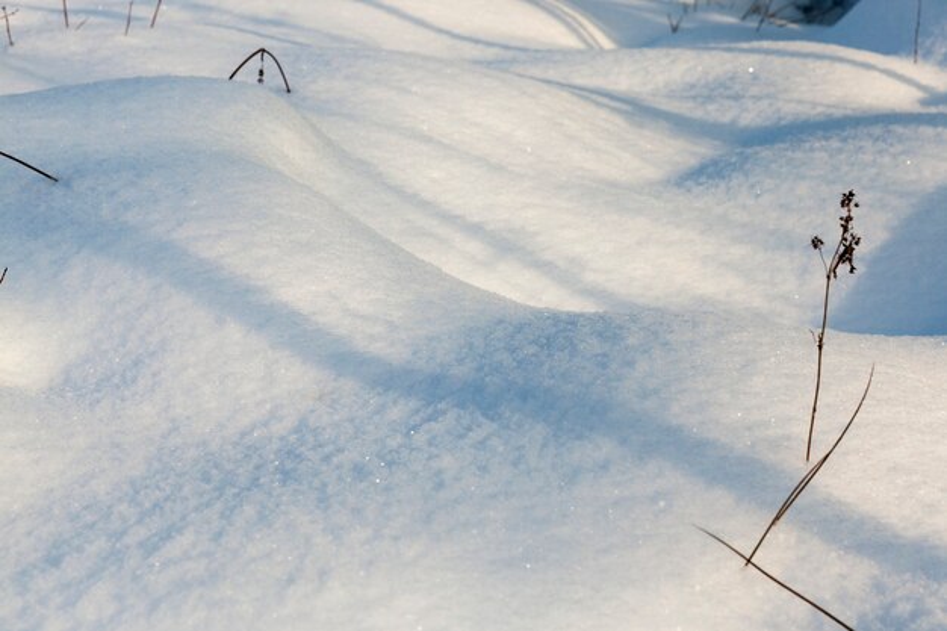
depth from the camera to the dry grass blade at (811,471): 1.59 m.
